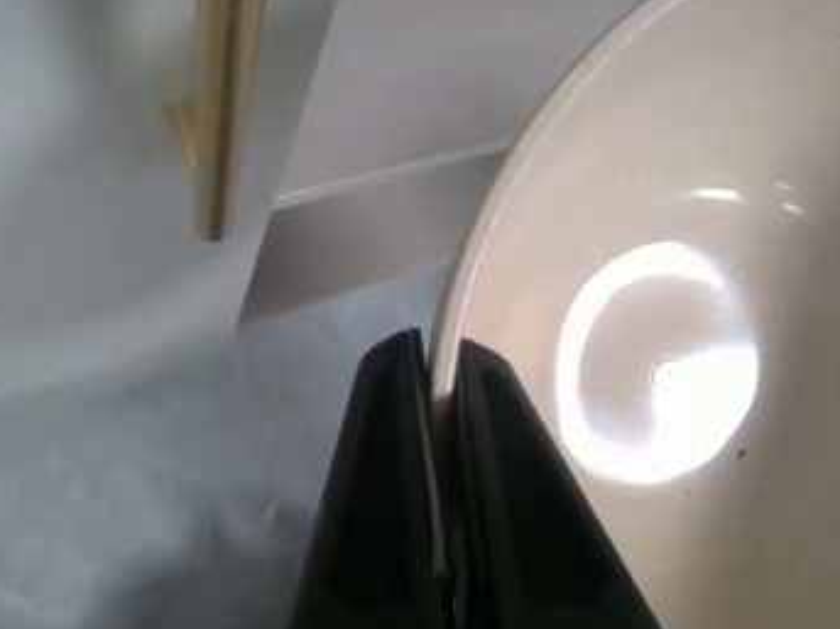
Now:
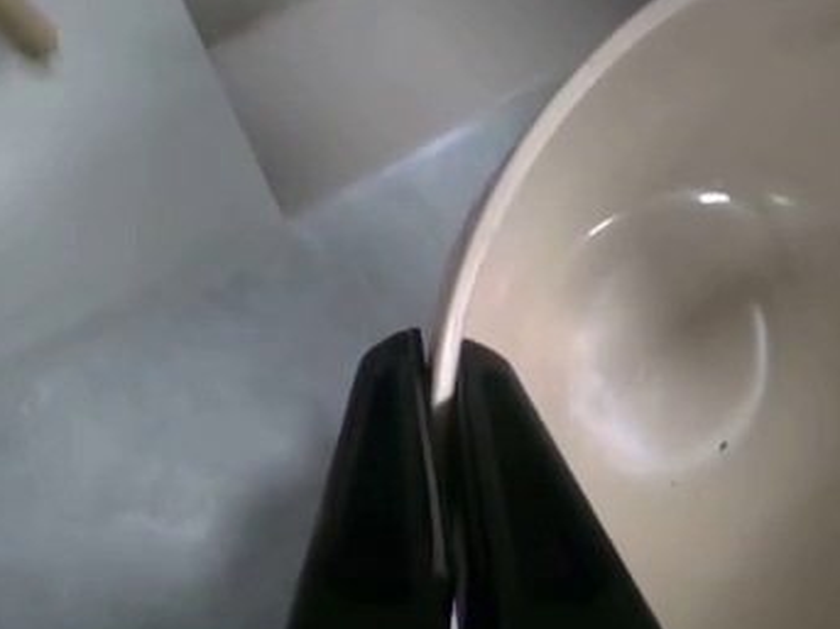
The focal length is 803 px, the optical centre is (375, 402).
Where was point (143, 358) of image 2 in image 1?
[44, 435]
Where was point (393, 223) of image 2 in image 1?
[309, 349]
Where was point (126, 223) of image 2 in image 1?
[120, 327]
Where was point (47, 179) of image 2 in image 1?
[93, 289]
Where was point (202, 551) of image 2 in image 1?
out of view
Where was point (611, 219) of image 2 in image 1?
hidden
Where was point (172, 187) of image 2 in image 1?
[176, 304]
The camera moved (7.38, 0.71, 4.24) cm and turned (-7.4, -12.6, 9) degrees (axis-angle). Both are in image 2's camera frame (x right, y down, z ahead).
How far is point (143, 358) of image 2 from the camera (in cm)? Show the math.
Match in image 1: (44, 435)
Lens distortion: small
With the camera's turn undone = (44, 435) rotated by (7.4, 12.6, -9) degrees = (237, 367)
Parallax in x = 237 - 143 = 94 px
Pixels from centre = 237 - 375 = -138 px
Depth = (focal length * move right - pixels from centre * move ahead) / parallax = (803 * 7.38 - (-138) * 4.24) / 94 = (5926.14 - (-585.12)) / 94 = 6511.26 / 94 = 69.3 cm
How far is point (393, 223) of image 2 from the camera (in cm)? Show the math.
Match in image 1: (309, 349)
Lens distortion: small
With the camera's turn undone = (309, 349) rotated by (7.4, 12.6, -9) degrees = (470, 240)
Parallax in x = 470 - 393 = 77 px
Pixels from centre = 470 - 375 = 95 px
Depth = (focal length * move right - pixels from centre * move ahead) / parallax = (803 * 7.38 - 95 * 4.24) / 77 = (5926.14 - 402.8) / 77 = 5523.34 / 77 = 71.7 cm
